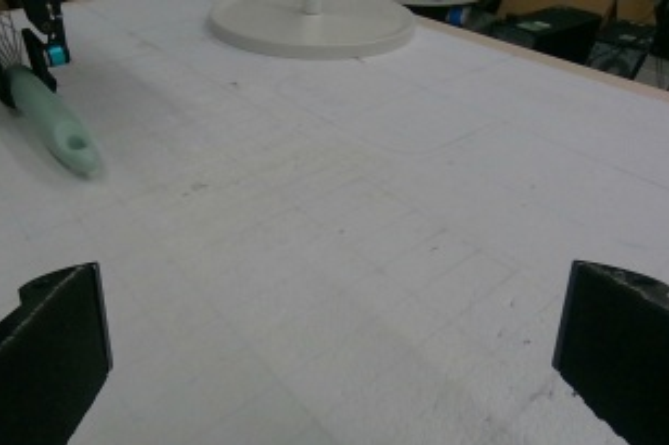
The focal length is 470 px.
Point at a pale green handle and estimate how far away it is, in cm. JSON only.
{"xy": [64, 135], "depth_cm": 26.3}
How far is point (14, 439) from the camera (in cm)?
6.1
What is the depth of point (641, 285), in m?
0.077
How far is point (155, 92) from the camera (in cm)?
35.4
